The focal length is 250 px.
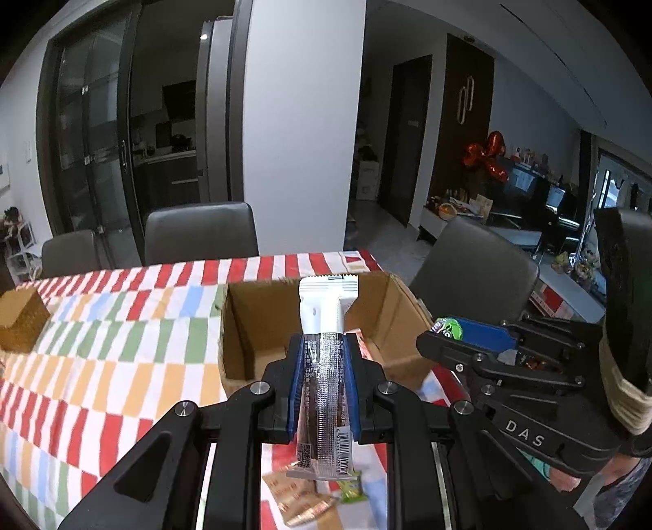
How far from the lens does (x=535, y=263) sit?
1.643 ft

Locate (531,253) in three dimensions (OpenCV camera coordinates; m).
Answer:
(2.812, -0.318, 2.509)

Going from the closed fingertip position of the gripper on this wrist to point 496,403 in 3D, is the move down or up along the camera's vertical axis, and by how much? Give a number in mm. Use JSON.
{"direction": "down", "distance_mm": 19}

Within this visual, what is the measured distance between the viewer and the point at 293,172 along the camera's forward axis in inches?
49.27

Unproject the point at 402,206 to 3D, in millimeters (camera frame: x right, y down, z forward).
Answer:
(978, -866, 2895)

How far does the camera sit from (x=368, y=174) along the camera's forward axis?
3305mm

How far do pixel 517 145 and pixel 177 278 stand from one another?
11.249ft

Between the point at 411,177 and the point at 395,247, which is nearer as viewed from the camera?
the point at 395,247

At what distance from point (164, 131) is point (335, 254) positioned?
3.505 metres

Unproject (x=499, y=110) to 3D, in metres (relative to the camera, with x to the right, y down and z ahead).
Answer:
(1.918, -1.815, 1.749)

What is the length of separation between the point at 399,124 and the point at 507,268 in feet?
9.477

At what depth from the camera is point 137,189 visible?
47.50 inches

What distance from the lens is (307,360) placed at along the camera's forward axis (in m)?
0.110

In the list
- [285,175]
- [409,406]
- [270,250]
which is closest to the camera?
[409,406]

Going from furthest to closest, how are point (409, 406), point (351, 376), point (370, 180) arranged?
point (370, 180)
point (351, 376)
point (409, 406)

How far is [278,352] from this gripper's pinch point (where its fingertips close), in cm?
28.1

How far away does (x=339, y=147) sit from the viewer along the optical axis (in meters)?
1.218

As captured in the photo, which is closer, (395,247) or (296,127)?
(296,127)

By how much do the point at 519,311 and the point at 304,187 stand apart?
1.176m

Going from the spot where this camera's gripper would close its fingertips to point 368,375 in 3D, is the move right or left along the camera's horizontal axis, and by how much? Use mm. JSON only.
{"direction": "right", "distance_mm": 18}

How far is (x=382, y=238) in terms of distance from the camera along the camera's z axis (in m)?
2.528

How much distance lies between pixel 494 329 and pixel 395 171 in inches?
128.86

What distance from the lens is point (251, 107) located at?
0.996 meters

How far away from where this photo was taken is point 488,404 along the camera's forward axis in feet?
0.263

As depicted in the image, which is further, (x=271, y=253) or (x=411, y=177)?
(x=411, y=177)

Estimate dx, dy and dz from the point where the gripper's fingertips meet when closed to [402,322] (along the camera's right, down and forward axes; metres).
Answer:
(0.111, 0.028, 0.202)

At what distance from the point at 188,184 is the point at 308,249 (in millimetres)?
2344
